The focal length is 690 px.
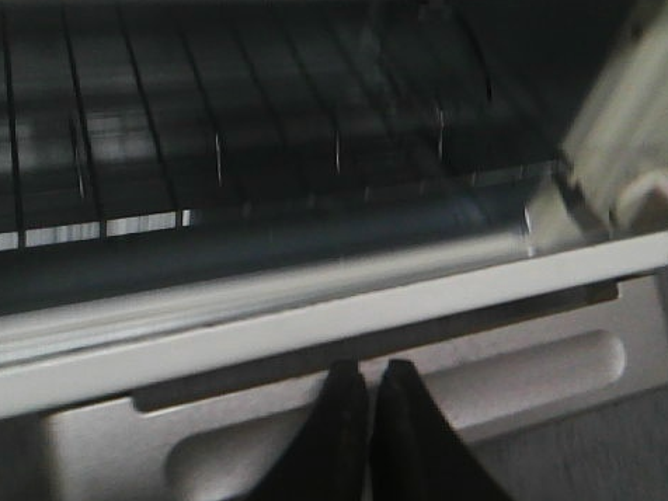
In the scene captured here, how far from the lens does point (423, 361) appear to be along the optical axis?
0.447ft

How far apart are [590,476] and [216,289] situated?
0.583ft

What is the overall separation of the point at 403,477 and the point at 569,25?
0.25 metres

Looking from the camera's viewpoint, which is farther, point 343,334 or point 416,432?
point 343,334

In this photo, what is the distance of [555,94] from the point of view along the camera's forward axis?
0.978 ft

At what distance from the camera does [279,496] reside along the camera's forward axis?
7.6cm

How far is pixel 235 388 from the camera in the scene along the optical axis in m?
0.13

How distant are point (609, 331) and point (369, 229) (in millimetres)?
174

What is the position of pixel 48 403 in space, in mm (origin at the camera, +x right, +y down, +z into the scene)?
(-47, 25, 119)

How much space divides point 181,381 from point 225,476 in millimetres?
19

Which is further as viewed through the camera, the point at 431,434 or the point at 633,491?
the point at 633,491

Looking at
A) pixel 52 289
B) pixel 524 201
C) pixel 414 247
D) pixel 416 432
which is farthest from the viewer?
pixel 524 201

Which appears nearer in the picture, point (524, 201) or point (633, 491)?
point (633, 491)

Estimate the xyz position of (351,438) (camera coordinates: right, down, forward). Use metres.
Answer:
(0.002, 0.023, 0.088)

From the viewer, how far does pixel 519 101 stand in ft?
1.05

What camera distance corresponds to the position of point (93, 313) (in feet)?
0.84

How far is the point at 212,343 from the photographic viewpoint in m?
0.13

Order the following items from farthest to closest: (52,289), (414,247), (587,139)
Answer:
(414,247) > (587,139) > (52,289)

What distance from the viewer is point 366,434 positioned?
9.4 cm

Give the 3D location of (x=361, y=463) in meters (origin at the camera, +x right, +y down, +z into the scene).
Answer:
(0.004, 0.027, 0.089)

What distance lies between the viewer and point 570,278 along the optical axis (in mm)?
146

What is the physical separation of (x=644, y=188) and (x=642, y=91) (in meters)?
0.04

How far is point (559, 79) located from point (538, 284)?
0.18m
